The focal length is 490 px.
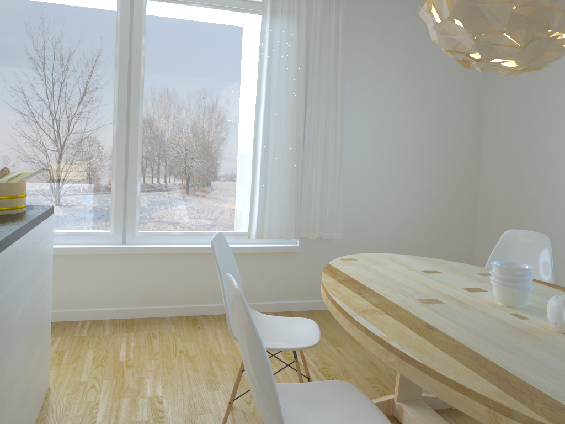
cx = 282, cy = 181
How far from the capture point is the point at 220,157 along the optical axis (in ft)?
12.7

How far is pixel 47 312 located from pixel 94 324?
114 cm

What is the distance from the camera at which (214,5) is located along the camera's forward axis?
3.77 m

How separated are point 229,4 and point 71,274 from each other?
233cm

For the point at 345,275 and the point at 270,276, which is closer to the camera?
the point at 345,275

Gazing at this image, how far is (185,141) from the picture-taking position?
12.4ft

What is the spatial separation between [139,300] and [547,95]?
3.47m

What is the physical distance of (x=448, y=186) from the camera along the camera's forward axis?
4.36 meters

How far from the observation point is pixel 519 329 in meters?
1.61

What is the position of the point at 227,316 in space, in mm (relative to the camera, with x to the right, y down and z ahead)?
(-228, 557, 2008)

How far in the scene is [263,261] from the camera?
12.9 ft

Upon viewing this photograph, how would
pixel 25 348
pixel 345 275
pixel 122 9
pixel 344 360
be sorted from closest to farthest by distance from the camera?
pixel 25 348
pixel 345 275
pixel 344 360
pixel 122 9

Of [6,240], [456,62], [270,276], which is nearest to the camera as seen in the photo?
[6,240]

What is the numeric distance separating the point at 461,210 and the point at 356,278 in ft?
8.40

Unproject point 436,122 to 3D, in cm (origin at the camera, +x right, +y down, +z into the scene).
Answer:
(135, -51, 429)

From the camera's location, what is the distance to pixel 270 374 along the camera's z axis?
4.15ft

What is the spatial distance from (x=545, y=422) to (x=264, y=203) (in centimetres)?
290

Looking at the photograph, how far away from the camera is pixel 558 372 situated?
50.5 inches

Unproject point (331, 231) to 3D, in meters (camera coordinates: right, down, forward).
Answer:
(0.40, 0.41, 3.99)

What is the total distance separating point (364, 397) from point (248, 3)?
3095 mm

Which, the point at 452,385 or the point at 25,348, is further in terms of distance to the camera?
the point at 25,348

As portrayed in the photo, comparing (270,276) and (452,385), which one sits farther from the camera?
(270,276)

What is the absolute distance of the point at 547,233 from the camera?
3.69 m
